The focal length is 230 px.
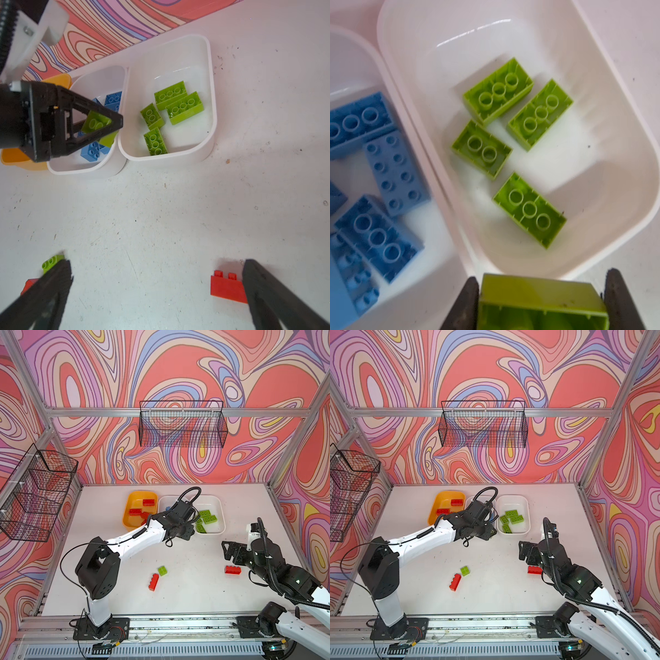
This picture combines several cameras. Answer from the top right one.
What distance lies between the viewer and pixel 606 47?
0.854ft

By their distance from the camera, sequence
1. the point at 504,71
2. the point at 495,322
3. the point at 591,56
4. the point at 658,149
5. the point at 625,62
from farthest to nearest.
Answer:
the point at 625,62
the point at 504,71
the point at 591,56
the point at 658,149
the point at 495,322

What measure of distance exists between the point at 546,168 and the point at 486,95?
0.089m

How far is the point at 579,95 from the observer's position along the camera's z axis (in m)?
0.231

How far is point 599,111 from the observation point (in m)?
0.215

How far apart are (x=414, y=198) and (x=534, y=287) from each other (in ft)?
0.466

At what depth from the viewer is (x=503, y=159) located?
209mm

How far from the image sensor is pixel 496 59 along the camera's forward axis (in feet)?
0.801

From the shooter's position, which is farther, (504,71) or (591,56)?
(504,71)

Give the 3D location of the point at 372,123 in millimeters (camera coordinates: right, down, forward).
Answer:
(-104, -34, 205)

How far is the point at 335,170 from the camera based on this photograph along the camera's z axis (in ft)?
0.713

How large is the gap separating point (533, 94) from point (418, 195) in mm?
148

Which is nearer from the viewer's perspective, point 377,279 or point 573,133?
point 377,279

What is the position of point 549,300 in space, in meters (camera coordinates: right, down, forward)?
(0.019, 0.044, 0.077)

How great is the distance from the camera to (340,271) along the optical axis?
17.7cm

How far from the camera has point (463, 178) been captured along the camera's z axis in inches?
8.65

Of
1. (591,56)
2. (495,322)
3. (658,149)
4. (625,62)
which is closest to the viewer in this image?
(495,322)

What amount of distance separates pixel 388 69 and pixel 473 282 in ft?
0.496

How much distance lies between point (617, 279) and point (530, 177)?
150 mm

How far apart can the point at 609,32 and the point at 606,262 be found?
247 millimetres

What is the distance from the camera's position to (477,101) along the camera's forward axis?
21.9cm

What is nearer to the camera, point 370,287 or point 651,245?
point 370,287

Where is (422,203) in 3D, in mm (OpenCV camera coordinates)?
(-62, 32, 204)
